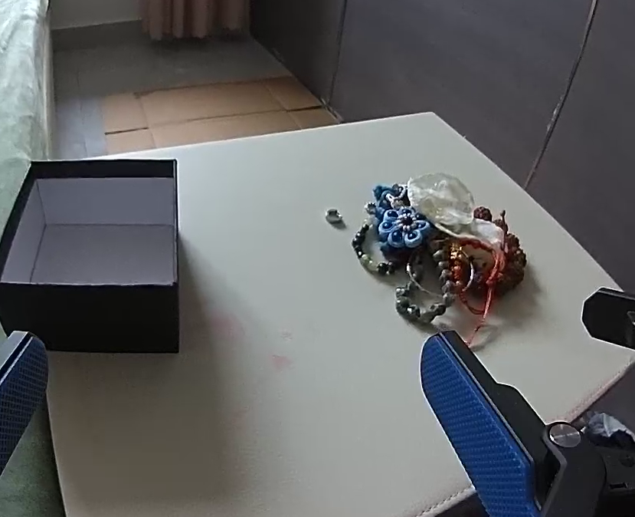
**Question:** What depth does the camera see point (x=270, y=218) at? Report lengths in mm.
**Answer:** 363

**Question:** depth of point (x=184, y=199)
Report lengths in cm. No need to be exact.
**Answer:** 36

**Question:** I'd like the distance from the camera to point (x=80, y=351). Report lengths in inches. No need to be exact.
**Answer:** 10

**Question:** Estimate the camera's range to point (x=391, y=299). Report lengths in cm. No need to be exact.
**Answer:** 33

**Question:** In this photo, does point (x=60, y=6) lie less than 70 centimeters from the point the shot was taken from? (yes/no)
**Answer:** No.

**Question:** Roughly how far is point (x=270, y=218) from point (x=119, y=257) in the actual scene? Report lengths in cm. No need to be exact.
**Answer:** 12

